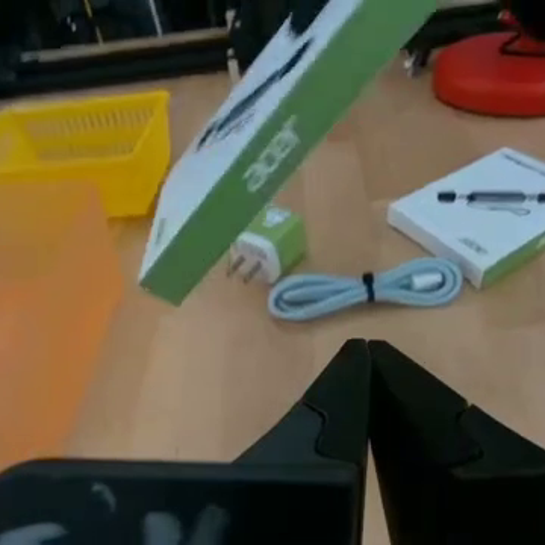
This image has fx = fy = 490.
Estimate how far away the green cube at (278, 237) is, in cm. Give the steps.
Actual span ≈ 5.3 cm
Edges: (242, 278), (298, 216)
Apparent span = sqrt((298 - 242)^2 + (278 - 216)^2) = 84 px
Depth = focal length * actual span / apparent span = 490 * 5.3 / 84 = 30.9 cm
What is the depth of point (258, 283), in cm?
30.7
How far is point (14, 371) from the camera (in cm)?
21.3
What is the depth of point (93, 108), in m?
0.404
